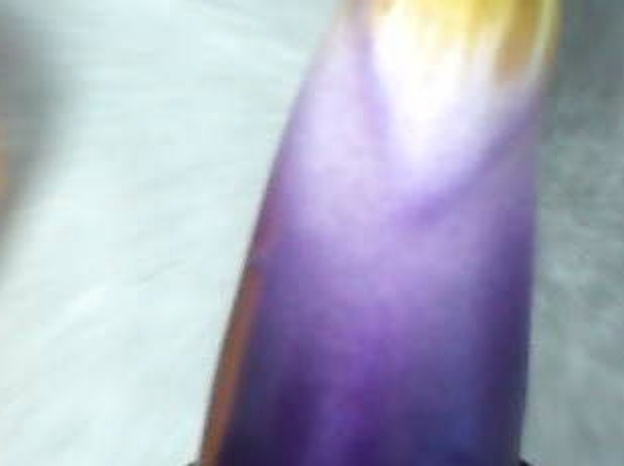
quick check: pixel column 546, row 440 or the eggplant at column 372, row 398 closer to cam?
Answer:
Pretty sure it's the eggplant at column 372, row 398.
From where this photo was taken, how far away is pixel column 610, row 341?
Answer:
Depth: 14.3cm.
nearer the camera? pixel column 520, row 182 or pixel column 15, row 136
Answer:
pixel column 520, row 182
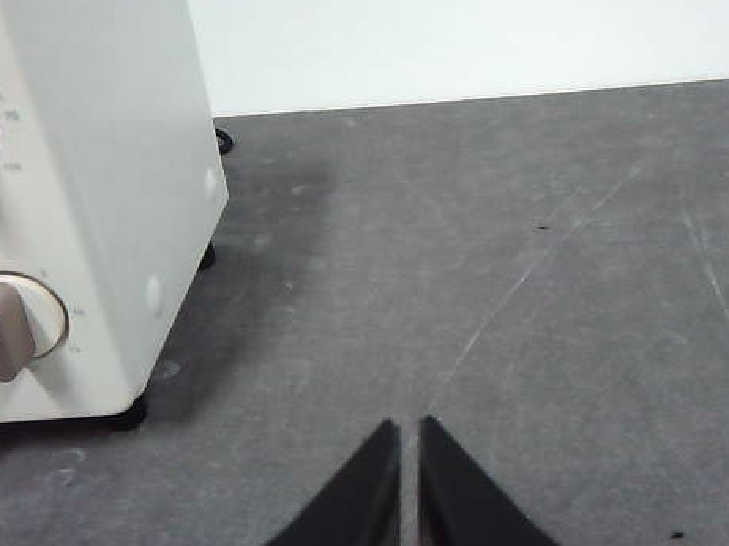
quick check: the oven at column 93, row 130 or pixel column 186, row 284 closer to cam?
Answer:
Pretty sure it's the oven at column 93, row 130.
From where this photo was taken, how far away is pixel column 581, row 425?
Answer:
Depth: 29.9cm.
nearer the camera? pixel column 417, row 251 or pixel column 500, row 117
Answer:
pixel column 417, row 251
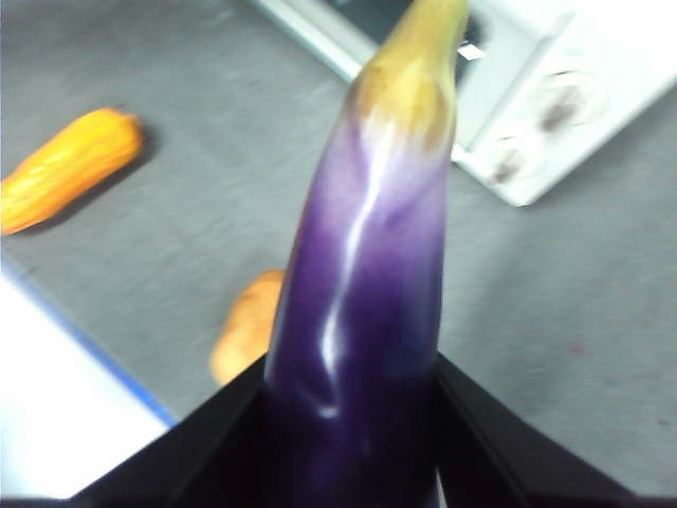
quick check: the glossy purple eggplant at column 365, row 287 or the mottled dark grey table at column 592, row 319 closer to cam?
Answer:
Pretty sure it's the glossy purple eggplant.
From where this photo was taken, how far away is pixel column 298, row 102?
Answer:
Depth: 44.6cm.
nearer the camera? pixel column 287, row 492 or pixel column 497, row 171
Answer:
pixel column 287, row 492
